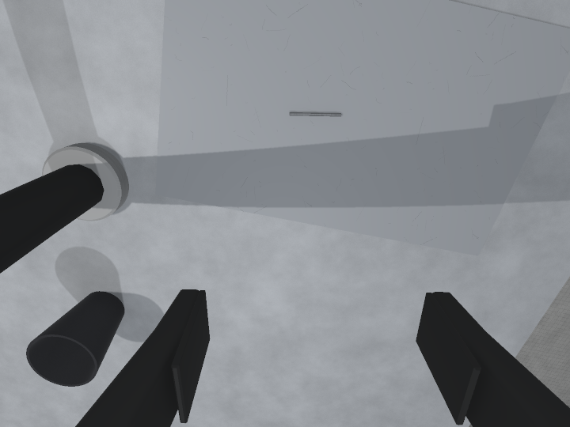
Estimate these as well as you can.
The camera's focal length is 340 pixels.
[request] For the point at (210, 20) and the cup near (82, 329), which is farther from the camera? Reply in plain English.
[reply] My answer is the cup near (82, 329).
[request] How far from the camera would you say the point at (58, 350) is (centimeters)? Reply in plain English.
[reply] Somewhere near 42.8 centimetres.
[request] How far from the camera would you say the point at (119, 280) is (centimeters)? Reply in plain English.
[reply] Somewhere near 46.2 centimetres.
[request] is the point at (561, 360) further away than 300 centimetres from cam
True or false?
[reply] False.
